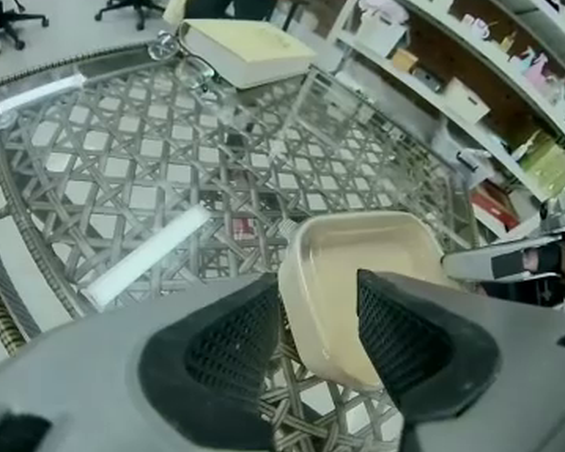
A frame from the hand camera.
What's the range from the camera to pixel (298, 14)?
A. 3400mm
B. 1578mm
B
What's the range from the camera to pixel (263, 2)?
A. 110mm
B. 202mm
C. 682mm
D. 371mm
C
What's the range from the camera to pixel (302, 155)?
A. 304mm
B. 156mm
A
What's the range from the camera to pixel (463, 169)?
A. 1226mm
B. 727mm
A
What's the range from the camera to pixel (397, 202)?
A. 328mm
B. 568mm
A
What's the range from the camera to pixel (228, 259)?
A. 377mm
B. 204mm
B
